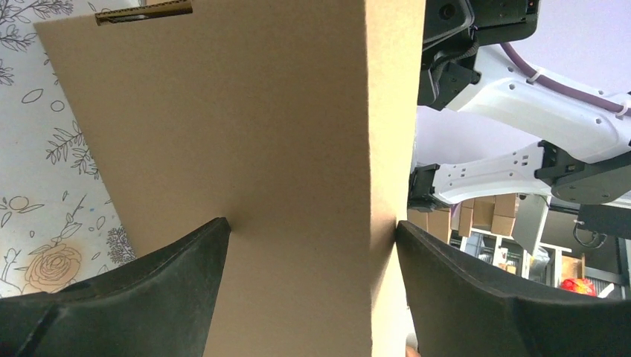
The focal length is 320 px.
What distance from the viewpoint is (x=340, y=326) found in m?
0.14

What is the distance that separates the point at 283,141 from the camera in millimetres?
110

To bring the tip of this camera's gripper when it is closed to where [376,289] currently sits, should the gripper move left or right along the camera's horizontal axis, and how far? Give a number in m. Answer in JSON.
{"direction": "right", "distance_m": 0.026}

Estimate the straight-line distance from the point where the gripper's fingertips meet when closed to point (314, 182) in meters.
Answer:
0.04

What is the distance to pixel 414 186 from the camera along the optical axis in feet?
2.10

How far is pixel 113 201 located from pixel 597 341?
0.24 metres

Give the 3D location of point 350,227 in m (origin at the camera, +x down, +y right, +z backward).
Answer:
(0.016, 0.012, -0.114)

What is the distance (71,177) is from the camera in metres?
0.19

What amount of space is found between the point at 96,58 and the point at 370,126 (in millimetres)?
133

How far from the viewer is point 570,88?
1.036ft

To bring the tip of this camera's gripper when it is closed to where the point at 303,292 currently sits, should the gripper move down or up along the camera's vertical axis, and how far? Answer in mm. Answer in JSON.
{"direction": "down", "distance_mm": 30}

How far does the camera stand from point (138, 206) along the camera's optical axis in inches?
7.54

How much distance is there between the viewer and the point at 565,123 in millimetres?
321

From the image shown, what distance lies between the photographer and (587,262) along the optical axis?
12.242ft

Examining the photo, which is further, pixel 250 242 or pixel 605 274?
pixel 605 274

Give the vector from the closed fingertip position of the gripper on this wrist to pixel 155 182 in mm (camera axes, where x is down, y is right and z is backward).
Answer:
(-18, -83, -19)

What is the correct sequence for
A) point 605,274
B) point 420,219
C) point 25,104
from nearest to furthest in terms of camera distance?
point 25,104, point 420,219, point 605,274

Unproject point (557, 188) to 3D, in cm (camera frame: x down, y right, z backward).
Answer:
(0.8, 30.0, -39.5)

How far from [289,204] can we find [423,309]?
0.06 metres

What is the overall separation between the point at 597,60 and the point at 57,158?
857mm

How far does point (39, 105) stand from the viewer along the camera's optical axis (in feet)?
0.55

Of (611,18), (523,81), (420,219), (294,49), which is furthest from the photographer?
(420,219)

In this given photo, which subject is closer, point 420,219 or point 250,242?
point 250,242

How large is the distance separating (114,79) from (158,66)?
0.04 m

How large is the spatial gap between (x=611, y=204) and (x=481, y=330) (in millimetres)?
503

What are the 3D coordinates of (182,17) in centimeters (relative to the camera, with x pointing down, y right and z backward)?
(-5.6, -4.6, -10.9)

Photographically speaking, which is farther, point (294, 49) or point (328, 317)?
point (328, 317)
